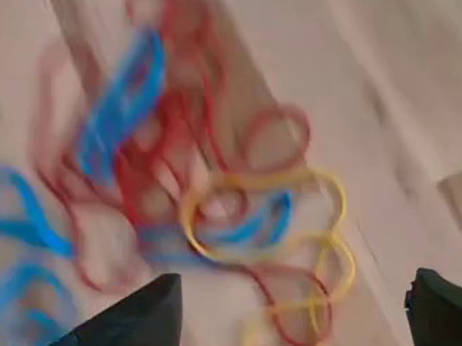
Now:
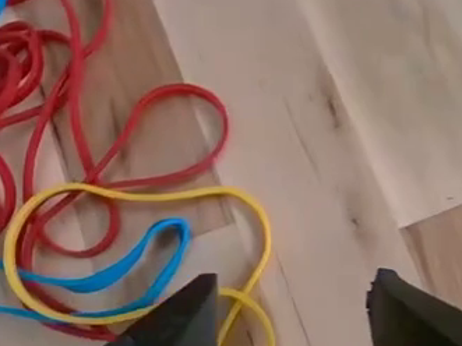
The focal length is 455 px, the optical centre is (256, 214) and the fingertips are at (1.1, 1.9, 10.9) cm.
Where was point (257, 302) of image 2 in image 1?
[340, 239]
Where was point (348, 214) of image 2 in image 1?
[396, 178]
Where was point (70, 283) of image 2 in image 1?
[221, 239]
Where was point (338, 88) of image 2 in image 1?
[379, 92]
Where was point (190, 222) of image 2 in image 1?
[292, 193]
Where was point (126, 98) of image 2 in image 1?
[241, 120]
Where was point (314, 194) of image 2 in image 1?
[371, 167]
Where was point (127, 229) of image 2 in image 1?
[252, 203]
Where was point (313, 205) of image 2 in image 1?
[371, 174]
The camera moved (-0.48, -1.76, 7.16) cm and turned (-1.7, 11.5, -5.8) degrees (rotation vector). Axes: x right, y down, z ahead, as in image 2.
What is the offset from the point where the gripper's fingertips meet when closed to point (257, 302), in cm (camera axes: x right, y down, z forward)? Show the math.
Same point in image 1: (340, 239)
Lens distortion: small
Corrected for the turn = (340, 239) rotated by (1.7, -11.5, 5.8) degrees = (246, 229)
Shift in y = 229 − 302 = -73 px
Pixels from centre = 229 − 214 = 15 px
Depth = (focal length × move down − pixels from centre × move ahead) / shift = (455 × (-1.76) − 15 × 7.16) / (-73) = (-800.8 − 107.4) / (-73) = -908.2 / (-73) = 12.4 cm
Right of the camera = (x − centre x) × depth / focal length = (257 − 256) × 12.4 / 455 = 0.0 cm
Down from the camera = (y − centre y) × depth / focal length = (302 − 214) × 12.4 / 455 = 2.4 cm
From the fingertips = (right, down, depth) − fingertips = (0.0, 2.4, 12.4) − (1.1, 1.9, 10.9) = (-1.1, 0.5, 1.5) cm
Between the fingers? maybe
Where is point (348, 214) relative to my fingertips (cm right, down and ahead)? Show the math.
Same point in image 1: (396, 178)
Lens distortion: small
Corrected for the turn = (396, 178) rotated by (1.7, -11.5, 5.8) degrees = (304, 175)
Shift in x = 304 − 348 = -44 px
Pixels from centre = 304 − 256 = 48 px
Depth = (focal length × move right − pixels from centre × move ahead) / shift = (455 × (-0.48) − 48 × 7.16) / (-44) = (-218.4 − 343.68) / (-44) = -562.08 / (-44) = 12.8 cm
Right of the camera = (x − centre x) × depth / focal length = (348 − 256) × 12.8 / 455 = 2.6 cm
Down from the camera = (y − centre y) × depth / focal length = (214 − 214) × 12.8 / 455 = 0.0 cm
From the fingertips = (right, down, depth) − fingertips = (2.6, 0.0, 12.8) − (1.1, 1.9, 10.9) = (1.5, -1.9, 1.9) cm
Between the fingers? no
